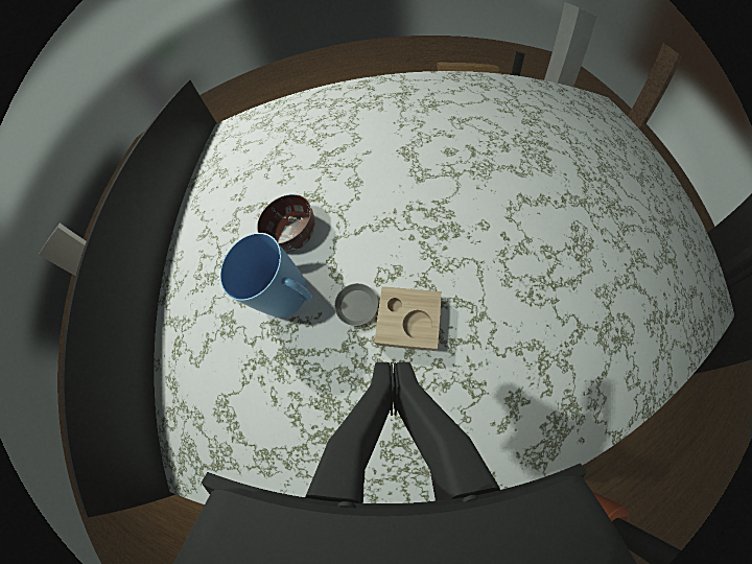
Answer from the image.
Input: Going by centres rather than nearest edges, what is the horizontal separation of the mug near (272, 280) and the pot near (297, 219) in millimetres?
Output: ~120 millimetres.
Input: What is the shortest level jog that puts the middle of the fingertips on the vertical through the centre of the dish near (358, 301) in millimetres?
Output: ~122 millimetres.
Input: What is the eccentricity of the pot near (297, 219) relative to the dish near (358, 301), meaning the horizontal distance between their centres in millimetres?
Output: ~194 millimetres.
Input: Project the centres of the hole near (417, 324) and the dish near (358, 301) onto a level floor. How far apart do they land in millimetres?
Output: ~96 millimetres.
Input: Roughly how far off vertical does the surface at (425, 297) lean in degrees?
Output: ~90°.
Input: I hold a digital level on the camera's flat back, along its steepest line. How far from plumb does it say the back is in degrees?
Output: ~68°.
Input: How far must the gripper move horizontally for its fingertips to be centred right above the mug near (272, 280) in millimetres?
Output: ~231 millimetres.
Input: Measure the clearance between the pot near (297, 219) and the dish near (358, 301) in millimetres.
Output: ~111 millimetres.
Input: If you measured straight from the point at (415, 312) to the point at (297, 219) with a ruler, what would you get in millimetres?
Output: ~279 millimetres.
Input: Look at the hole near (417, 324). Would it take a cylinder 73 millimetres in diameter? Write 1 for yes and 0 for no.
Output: 0
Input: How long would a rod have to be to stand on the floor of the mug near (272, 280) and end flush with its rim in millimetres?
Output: ~108 millimetres.
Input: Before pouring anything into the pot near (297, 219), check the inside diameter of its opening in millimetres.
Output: ~102 millimetres.
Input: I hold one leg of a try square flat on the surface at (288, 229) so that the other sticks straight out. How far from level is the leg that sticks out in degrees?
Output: ~90°.
